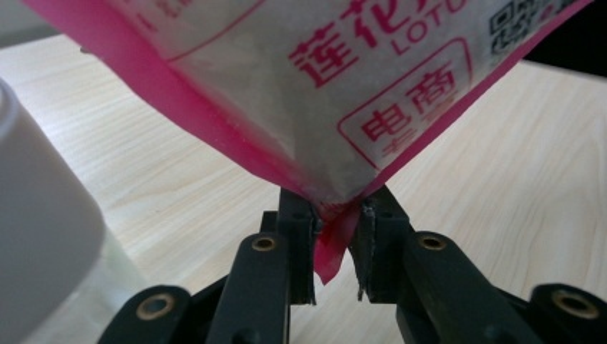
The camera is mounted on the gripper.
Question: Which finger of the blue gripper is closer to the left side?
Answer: The gripper isn't blue, it's black, and its left finger is the one nearer that side.

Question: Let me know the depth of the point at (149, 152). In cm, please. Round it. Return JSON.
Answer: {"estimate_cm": 21}

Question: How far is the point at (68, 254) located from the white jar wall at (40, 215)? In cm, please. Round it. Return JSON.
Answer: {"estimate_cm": 1}

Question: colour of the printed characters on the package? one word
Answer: Pink

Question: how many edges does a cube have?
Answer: A cube has 12 edges.

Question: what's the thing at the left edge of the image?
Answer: It's a smooth, rounded white container, only partly in view.

